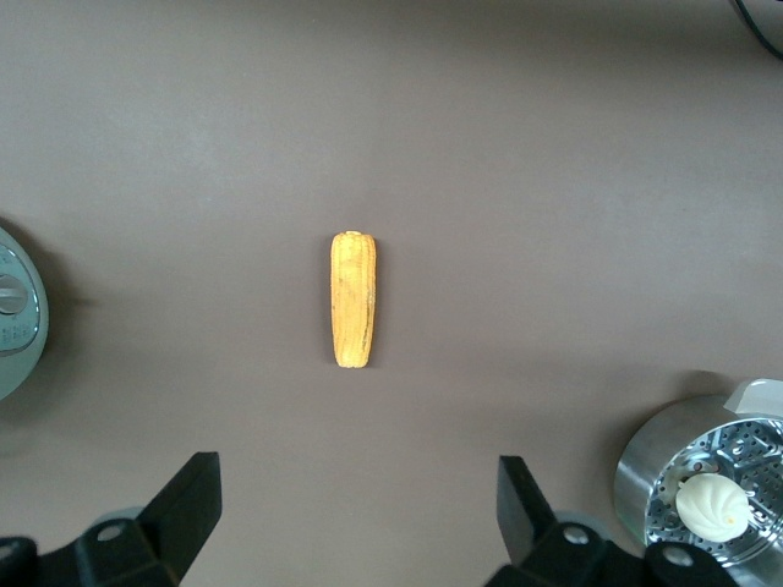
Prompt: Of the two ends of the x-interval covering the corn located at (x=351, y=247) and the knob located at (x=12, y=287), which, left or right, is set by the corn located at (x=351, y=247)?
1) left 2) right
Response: 2)

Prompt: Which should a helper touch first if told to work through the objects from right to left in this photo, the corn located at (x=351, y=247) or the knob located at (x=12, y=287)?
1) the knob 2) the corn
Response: 2)

